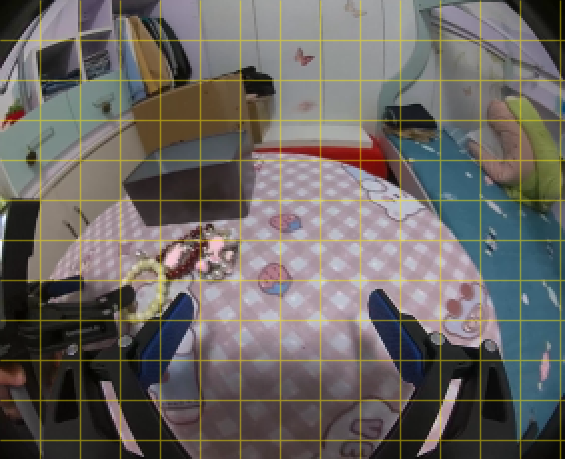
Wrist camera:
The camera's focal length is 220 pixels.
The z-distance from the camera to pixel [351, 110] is 1.27 m.
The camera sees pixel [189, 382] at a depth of 0.12 m.
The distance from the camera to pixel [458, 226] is 0.56 m.
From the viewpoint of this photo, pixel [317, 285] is 0.17 m away.
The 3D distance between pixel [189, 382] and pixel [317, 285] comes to 0.13 m.
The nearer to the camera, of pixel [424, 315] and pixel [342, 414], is pixel [342, 414].
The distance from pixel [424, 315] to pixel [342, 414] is 0.10 m.
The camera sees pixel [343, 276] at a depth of 0.17 m.
